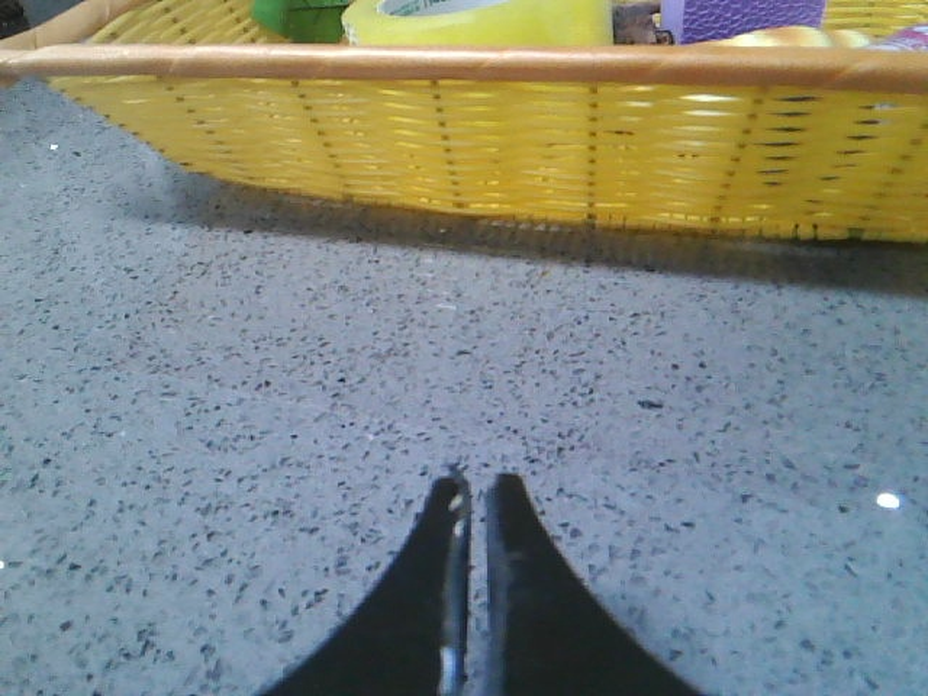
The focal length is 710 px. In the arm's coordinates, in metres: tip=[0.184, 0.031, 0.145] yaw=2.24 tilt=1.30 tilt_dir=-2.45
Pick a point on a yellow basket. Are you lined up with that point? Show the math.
Yellow basket: at (477, 137)
Going straight down, the gripper lands at: (487, 653)
Error right in the picture ~ 0.005 m
Error up in the picture ~ 0.140 m
Picture right, in the arm's axes = (cos(yaw), sin(yaw)) = (cos(2.24), sin(2.24)) = (-0.620, 0.784)
Picture up, in the arm's axes = (-sin(yaw), cos(yaw)) = (-0.784, -0.620)
Move = error right * picture right + error up * picture up = 0.005 * (-0.620, 0.784) + 0.140 * (-0.784, -0.620) = (-0.113, -0.083) m
Target = tip + move = (0.184, 0.031) + (-0.113, -0.083) = (0.071, -0.052) m
Length of the move = sqrt((-0.113)**2 + (-0.083)**2) = 0.140 m
Lined up (within 0.02 m)? 0.140 >= 0.02, so no
